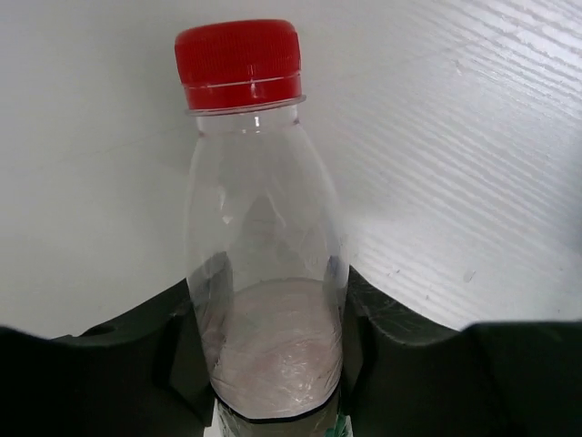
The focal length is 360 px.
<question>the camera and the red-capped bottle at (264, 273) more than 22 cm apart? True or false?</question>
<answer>False.</answer>
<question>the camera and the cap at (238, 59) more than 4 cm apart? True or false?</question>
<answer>True.</answer>
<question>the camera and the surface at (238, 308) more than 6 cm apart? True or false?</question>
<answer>True.</answer>
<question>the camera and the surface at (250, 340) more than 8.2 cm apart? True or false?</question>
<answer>True.</answer>
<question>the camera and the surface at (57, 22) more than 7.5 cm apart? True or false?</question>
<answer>True.</answer>
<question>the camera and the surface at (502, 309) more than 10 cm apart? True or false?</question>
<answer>True.</answer>
